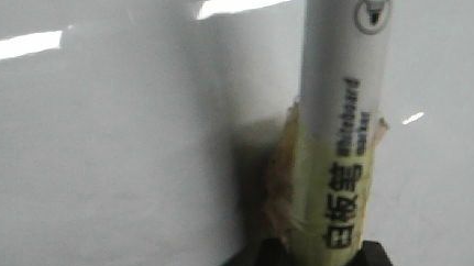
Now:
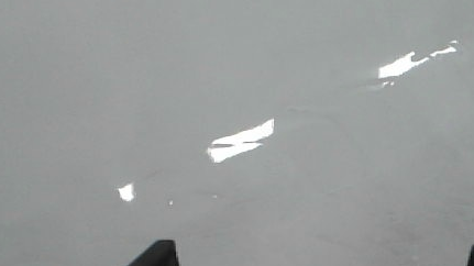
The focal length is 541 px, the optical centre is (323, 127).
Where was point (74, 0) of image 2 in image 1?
out of view
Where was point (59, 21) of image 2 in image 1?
out of view
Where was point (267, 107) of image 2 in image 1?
out of view
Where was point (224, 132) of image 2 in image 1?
out of view
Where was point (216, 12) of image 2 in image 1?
out of view
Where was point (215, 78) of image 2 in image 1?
out of view
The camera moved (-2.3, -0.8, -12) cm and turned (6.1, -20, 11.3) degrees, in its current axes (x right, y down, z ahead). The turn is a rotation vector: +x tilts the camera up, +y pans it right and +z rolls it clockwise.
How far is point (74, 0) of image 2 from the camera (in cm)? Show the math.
Match in image 1: out of view, so can't triangulate
Depth by eye ≈ 17.7 cm
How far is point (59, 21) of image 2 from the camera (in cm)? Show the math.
Match in image 1: out of view, so can't triangulate
Depth by eye ≈ 17.5 cm
